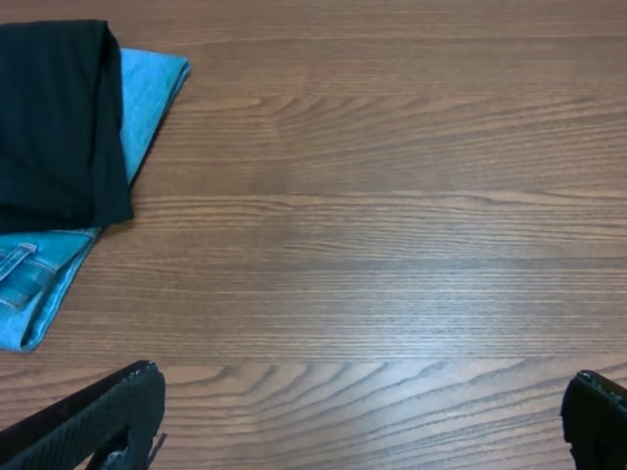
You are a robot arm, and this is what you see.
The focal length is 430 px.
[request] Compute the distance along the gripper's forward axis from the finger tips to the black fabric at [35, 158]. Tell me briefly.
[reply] 274 mm along the approach axis.
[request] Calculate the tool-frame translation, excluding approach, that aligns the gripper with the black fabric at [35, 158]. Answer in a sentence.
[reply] Move 278 mm to the left and 24 mm down.
